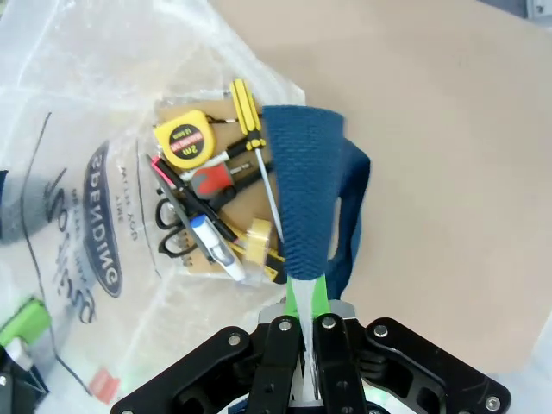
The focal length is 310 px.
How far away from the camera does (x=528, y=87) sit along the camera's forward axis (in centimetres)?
30.4

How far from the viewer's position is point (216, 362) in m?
0.088

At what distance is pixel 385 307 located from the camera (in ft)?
1.355

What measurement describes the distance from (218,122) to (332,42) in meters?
0.157

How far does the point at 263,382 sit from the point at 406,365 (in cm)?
4.4

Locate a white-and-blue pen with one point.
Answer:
(213, 244)

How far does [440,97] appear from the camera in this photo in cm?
32.2

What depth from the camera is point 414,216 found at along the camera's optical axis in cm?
37.0

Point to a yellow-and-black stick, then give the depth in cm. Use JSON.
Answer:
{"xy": [246, 107], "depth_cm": 30.6}

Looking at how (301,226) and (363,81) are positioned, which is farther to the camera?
(363,81)

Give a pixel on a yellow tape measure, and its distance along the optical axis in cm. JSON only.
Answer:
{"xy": [183, 139], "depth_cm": 31.5}

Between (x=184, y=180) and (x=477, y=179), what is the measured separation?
0.364 metres

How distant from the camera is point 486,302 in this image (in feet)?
1.335

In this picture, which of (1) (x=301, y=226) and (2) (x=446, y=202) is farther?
(2) (x=446, y=202)

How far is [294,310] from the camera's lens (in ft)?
0.375

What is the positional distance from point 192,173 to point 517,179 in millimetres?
428

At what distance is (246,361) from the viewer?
94 millimetres

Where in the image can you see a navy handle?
[310,172]

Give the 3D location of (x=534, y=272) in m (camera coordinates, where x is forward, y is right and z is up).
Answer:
(0.389, 0.430, -0.099)

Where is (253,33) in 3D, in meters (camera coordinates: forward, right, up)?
(0.311, -0.026, 0.202)
